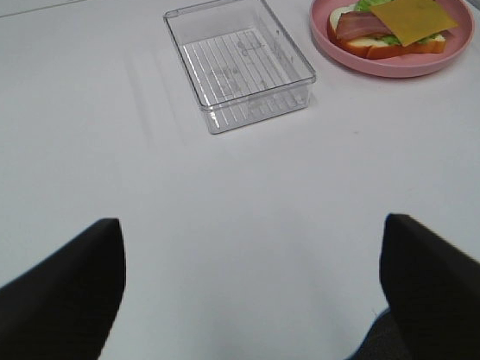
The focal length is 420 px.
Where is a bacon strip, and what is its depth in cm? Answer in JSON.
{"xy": [355, 23], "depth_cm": 54.5}
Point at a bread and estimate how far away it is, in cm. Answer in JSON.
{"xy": [365, 47], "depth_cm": 53.3}
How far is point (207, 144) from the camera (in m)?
0.468
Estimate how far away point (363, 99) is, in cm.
50.6
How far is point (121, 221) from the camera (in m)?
0.408
